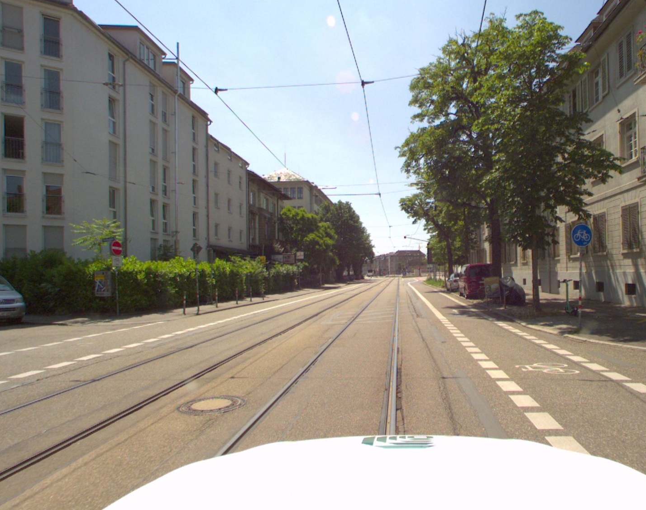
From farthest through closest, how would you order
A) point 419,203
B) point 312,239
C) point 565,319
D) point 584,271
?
point 312,239, point 419,203, point 584,271, point 565,319

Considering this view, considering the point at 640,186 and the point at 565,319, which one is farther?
the point at 640,186

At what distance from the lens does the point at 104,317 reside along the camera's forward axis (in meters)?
18.9

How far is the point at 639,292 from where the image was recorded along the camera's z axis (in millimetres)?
14441

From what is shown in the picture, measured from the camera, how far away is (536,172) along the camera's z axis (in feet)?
46.9

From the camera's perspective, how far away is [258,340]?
10685 mm

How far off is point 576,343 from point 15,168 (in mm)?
26334

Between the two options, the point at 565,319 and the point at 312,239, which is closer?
the point at 565,319

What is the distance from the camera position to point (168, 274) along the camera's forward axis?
21.4 meters

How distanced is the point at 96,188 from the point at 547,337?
83.3ft

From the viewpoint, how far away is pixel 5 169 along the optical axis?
956 inches

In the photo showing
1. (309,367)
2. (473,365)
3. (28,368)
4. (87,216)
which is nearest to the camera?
(473,365)

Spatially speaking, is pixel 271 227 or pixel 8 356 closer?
pixel 8 356

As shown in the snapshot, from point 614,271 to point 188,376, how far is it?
16813 mm

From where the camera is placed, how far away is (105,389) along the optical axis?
646 centimetres

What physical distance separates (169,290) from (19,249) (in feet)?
26.8

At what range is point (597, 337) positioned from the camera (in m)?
9.79

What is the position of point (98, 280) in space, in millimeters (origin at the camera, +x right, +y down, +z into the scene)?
(-8892, 1067, 19530)

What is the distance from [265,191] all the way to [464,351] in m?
52.5

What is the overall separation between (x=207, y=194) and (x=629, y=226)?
112 ft

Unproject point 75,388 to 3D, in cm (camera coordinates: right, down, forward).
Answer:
(-330, 182, 658)

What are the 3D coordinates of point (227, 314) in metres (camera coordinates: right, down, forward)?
(-3.76, 2.47, 18.94)

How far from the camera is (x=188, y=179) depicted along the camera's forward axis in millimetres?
37941
